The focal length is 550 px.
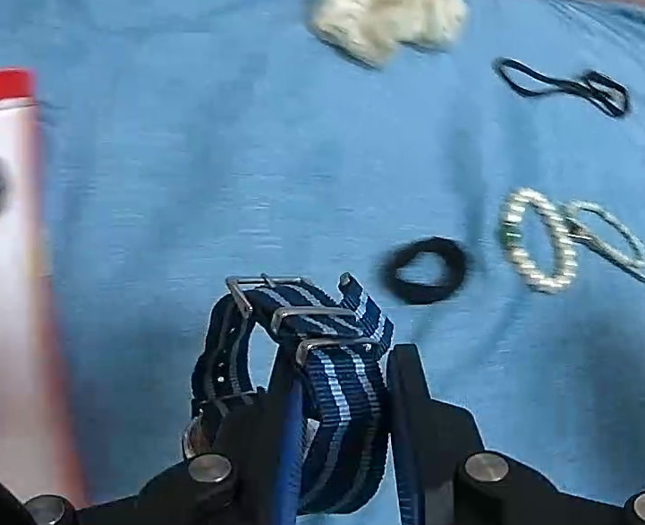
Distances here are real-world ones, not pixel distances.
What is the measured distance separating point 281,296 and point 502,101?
1.067 feet

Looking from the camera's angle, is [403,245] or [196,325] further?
[403,245]

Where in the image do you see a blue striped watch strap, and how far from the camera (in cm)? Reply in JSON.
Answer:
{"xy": [326, 382], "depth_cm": 10.8}

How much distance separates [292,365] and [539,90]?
1.302 ft

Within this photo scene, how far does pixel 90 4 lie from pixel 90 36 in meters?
0.035

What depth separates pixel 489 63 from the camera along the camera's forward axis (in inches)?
16.40

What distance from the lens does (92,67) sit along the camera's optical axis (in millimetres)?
324

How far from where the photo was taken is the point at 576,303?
0.321 m

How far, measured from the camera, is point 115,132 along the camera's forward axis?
0.991ft

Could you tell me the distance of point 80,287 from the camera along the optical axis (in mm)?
252

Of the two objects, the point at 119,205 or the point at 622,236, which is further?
the point at 622,236

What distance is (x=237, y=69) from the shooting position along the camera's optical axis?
34.7cm

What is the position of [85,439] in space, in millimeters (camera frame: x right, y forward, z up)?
(-105, 218, -79)

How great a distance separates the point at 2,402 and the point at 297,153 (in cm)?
21.3

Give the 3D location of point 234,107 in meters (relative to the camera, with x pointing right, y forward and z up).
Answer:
(-0.055, 0.329, 0.096)

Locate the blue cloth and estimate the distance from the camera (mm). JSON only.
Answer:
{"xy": [173, 48], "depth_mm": 348}

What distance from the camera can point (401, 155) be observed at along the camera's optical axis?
343 mm

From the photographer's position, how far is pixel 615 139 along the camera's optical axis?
0.415 meters

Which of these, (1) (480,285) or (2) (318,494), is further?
(1) (480,285)
